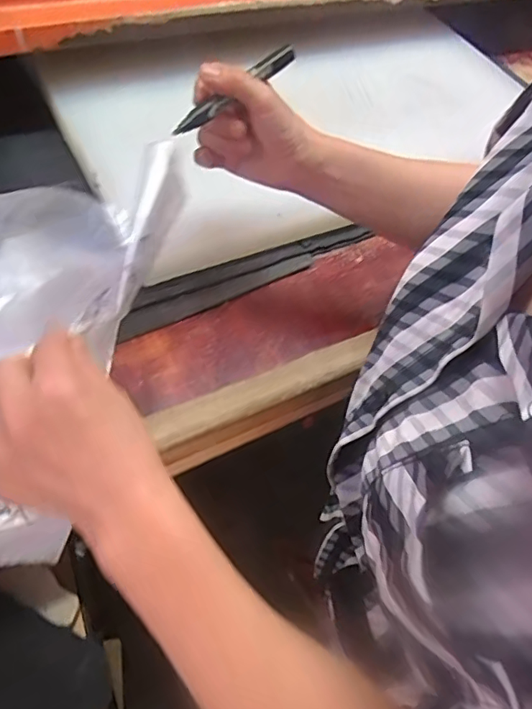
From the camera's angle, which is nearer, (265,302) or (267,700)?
(267,700)

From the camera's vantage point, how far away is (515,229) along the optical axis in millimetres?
211

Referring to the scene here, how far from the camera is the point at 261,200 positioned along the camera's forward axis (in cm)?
53.2

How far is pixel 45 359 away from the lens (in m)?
0.287

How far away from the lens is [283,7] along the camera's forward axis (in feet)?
2.149

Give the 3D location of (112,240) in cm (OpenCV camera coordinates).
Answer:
(-13.5, -10.0, 47.2)

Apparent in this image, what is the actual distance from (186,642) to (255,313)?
342 mm

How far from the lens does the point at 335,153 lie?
0.440m

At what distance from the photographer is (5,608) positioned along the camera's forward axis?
48.0 centimetres

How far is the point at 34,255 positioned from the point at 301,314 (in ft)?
0.837

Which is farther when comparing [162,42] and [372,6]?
[372,6]

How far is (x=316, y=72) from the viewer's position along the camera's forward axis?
0.710m

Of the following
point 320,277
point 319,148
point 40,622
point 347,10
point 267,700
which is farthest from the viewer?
point 347,10

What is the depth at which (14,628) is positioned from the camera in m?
0.477

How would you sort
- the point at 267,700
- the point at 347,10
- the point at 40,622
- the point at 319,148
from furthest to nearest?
the point at 347,10 → the point at 40,622 → the point at 319,148 → the point at 267,700

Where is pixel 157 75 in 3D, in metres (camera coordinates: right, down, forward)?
(-0.126, -0.325, 0.629)

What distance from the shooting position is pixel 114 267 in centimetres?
45.6

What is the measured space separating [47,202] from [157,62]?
267mm

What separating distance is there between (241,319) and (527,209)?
354 millimetres

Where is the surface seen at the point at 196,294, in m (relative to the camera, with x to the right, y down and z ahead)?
(-0.070, -0.060, 0.540)

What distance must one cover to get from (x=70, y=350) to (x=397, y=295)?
0.640 ft

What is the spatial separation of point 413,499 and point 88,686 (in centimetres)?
40.3

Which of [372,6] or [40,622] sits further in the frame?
[372,6]
